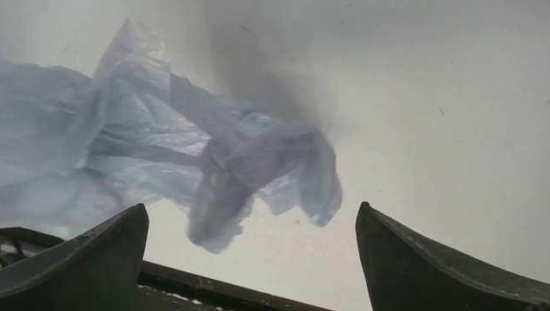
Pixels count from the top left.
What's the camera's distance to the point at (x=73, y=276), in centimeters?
approximately 8.5 cm
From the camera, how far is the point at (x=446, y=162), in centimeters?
approximately 33.4 cm
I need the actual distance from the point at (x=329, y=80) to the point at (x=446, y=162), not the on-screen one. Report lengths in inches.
approximately 5.0 in
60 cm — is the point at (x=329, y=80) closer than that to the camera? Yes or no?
yes
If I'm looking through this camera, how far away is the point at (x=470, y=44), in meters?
approximately 0.321 m
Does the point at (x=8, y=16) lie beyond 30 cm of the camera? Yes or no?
yes
